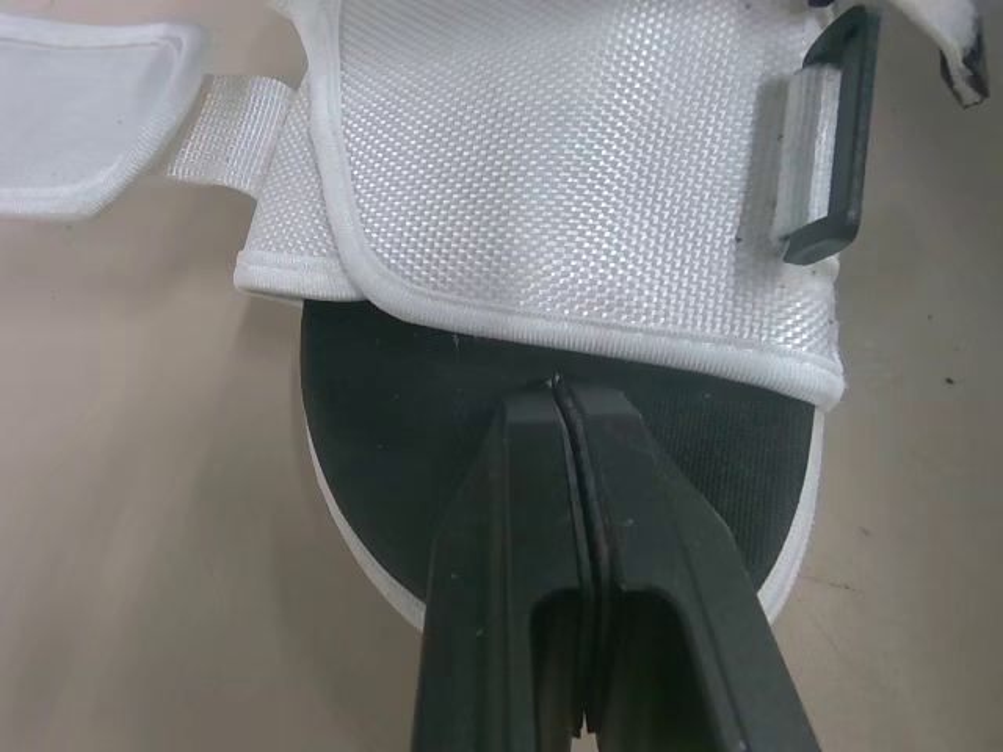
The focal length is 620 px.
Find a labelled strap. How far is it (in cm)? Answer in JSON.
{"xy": [224, 148], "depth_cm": 12.2}
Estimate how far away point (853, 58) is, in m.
0.09
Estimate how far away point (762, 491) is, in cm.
9.1
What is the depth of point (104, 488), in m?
0.13
